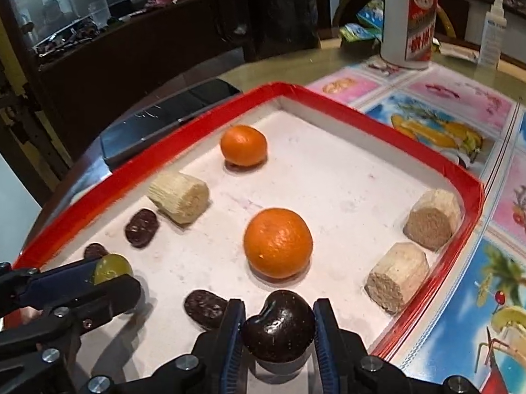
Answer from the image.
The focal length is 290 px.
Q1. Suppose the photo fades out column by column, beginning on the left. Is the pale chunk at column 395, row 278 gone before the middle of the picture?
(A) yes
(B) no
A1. (B) no

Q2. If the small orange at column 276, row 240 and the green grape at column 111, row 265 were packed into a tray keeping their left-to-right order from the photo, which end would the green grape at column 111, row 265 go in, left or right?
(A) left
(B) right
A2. (A) left

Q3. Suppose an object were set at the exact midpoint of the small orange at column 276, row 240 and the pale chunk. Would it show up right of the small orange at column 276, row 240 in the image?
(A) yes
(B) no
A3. (A) yes

